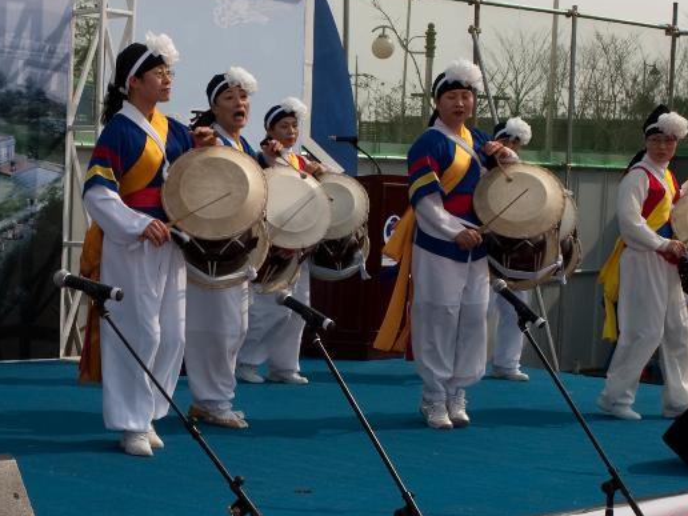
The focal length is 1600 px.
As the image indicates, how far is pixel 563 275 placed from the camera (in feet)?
26.2

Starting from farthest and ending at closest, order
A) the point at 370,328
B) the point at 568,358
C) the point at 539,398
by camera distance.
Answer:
the point at 568,358 → the point at 370,328 → the point at 539,398

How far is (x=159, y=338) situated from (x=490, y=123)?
7669 mm

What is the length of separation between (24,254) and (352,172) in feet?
10.5

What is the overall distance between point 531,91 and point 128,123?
8502 mm

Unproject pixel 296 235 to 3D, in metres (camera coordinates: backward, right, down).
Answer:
(-7.52, -0.22, -0.11)

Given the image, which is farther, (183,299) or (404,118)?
(404,118)

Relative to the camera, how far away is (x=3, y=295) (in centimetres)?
916

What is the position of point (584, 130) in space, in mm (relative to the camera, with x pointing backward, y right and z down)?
(-15157, 2197, -1171)

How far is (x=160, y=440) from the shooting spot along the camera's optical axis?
644 centimetres

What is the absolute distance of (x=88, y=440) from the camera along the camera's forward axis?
651 cm

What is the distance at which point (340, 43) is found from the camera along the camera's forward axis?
39.3 feet

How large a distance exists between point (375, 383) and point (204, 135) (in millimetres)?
2879

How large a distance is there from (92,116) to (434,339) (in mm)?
3196

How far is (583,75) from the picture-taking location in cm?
1497

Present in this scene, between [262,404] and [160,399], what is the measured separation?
5.18 ft

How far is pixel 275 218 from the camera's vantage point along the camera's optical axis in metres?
7.39

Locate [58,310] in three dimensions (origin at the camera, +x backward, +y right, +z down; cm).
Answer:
(-947, -171, 31)

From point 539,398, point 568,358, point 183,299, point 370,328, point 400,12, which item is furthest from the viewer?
point 568,358

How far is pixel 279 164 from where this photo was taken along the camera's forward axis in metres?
7.73

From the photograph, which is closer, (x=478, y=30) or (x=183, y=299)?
(x=183, y=299)

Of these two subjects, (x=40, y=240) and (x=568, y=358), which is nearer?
(x=40, y=240)

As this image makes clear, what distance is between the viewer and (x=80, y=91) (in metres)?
9.32
